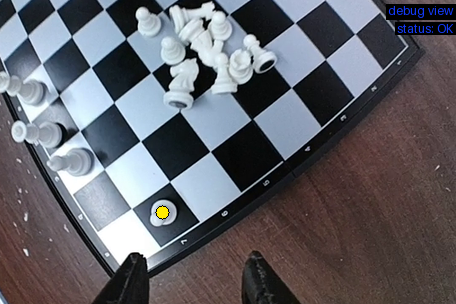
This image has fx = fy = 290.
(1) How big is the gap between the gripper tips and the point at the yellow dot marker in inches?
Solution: 2.9 inches
